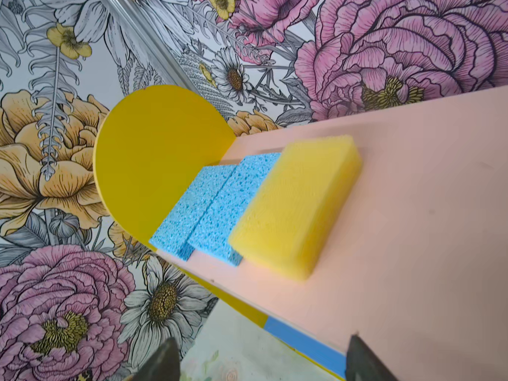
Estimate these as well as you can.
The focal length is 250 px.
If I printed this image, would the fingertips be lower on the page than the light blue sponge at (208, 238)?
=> Yes.
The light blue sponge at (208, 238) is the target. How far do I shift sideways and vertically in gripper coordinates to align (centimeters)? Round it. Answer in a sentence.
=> The alignment correction needed for the light blue sponge at (208, 238) in the gripper frame is 5 cm left and 5 cm down.
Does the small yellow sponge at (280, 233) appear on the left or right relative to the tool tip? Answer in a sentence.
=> The side of the gripper that the small yellow sponge at (280, 233) is on is the right.
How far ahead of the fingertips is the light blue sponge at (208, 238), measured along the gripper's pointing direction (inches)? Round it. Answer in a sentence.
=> Moving straight along its axis, the tool tip reaches the level of the light blue sponge at (208, 238) after 6 in.
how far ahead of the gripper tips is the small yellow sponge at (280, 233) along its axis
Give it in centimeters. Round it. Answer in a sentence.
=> The gripper's remaining advance to be level with the small yellow sponge at (280, 233) is 9 cm.
